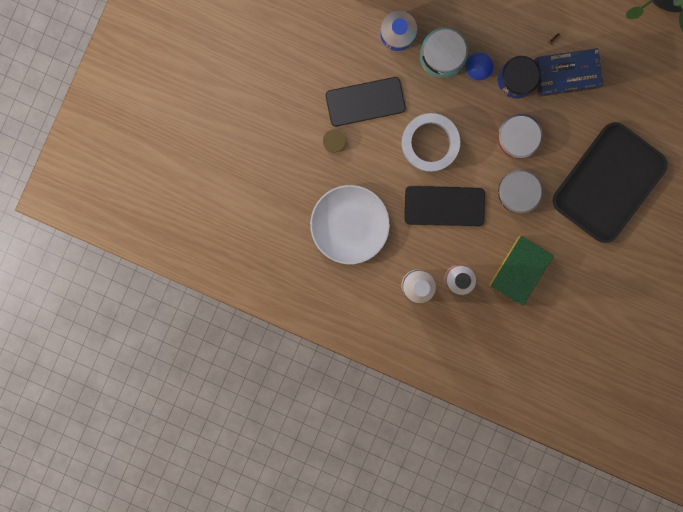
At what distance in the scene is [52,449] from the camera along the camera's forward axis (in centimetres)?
463.3

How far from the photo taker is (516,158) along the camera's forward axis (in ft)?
12.630

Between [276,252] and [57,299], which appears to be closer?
[276,252]

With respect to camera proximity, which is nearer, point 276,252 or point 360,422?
point 276,252

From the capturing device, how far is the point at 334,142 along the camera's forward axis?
12.579 feet

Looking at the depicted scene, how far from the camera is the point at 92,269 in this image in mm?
4628

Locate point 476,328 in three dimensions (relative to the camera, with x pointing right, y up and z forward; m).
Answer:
(0.262, -0.142, 3.863)

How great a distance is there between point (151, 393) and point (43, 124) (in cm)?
67.6

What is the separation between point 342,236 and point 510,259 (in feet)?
1.074

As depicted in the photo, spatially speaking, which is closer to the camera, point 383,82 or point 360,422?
point 383,82

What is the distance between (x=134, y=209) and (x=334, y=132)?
0.417 metres

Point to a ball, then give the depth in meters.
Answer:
(479,66), 3.803 meters

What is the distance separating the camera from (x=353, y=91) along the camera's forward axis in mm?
3849

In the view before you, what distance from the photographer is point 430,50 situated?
3.737 metres

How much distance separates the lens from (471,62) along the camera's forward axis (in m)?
3.809

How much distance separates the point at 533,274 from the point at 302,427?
3.280 feet

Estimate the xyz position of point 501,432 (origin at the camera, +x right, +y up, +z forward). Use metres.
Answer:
(0.372, -0.412, 4.633)

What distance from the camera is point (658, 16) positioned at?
12.650 ft
